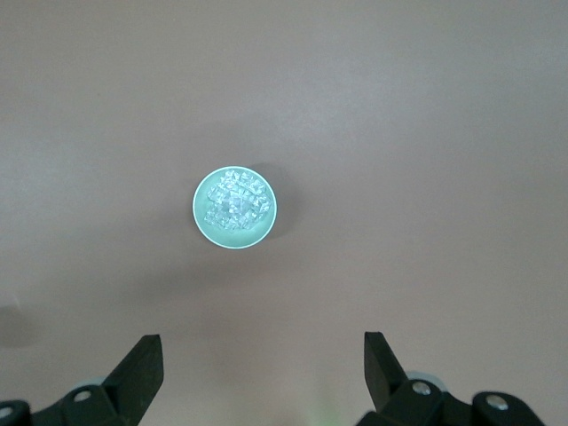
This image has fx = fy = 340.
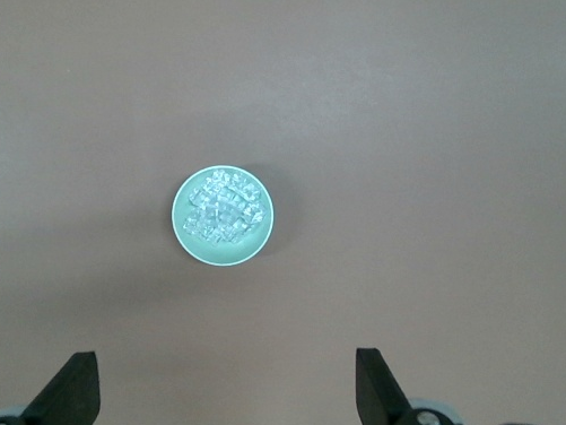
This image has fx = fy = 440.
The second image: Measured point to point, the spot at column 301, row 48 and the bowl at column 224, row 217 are 260mm apart.
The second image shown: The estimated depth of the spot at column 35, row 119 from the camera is 592mm.
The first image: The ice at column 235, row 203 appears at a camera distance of 583mm.
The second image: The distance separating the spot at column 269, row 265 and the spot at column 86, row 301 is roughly 278mm.
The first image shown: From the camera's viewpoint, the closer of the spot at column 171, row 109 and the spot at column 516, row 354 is the spot at column 171, row 109.
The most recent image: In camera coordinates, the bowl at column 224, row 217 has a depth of 609mm.
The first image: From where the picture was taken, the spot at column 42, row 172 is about 592mm away.
